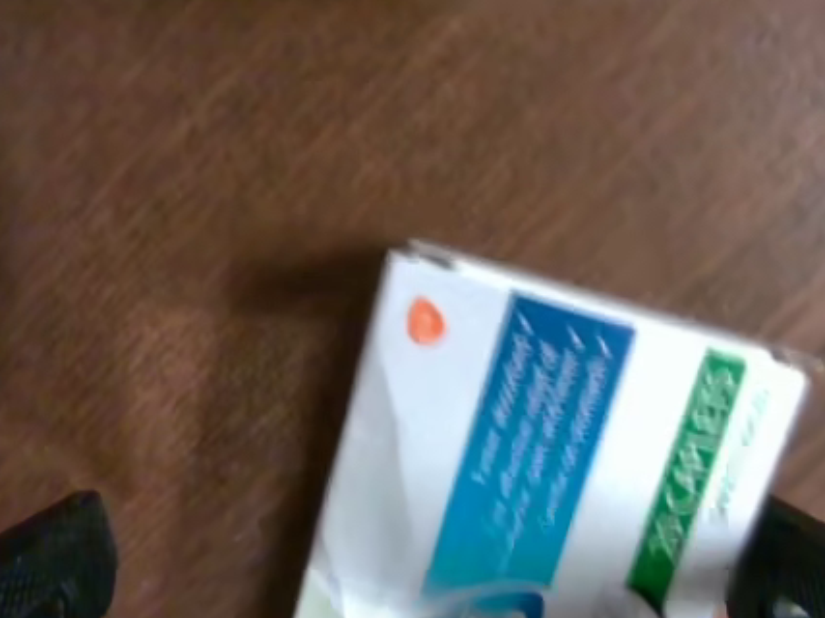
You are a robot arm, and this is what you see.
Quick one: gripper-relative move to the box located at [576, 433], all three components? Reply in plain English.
1.9 cm to the right, 2.6 cm up and 1.1 cm back, relative to the hand.
